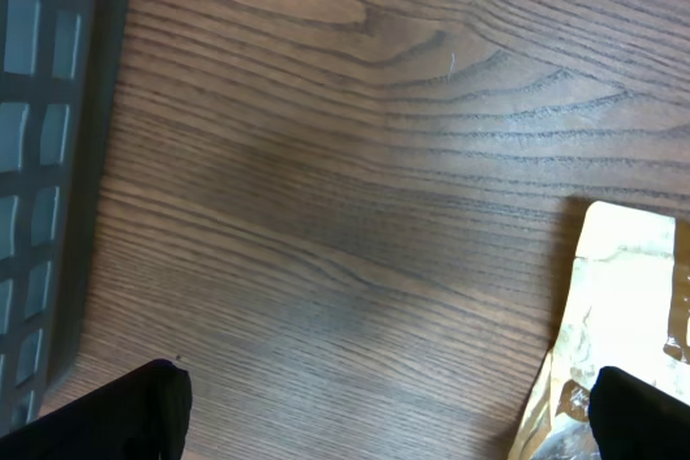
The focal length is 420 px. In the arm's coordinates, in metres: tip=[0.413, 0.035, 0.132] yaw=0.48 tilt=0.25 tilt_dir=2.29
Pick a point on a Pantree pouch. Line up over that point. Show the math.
Pantree pouch: pixel (684, 299)
Going straight down, the gripper lands at: (399, 242)
Offset right in the picture: about 0.133 m
Offset up in the picture: about -0.015 m
Picture right, in the arm's axes = (cos(yaw), sin(yaw)) = (cos(0.48), sin(0.48)) = (0.887, 0.462)
Picture up, in the arm's axes = (-sin(yaw), cos(yaw)) = (-0.462, 0.887)
Move = offset right * picture right + offset up * picture up = 0.133 * (0.887, 0.462) + (-0.015) * (-0.462, 0.887) = (0.125, 0.048) m
New position = tip + move = (0.413, 0.035) + (0.125, 0.048) = (0.538, 0.083) m
Distance to move = sqrt(0.125^2 + 0.048^2) = 0.134 m
Lined up already (within 0.02 m)? 0.134 >= 0.02, so no
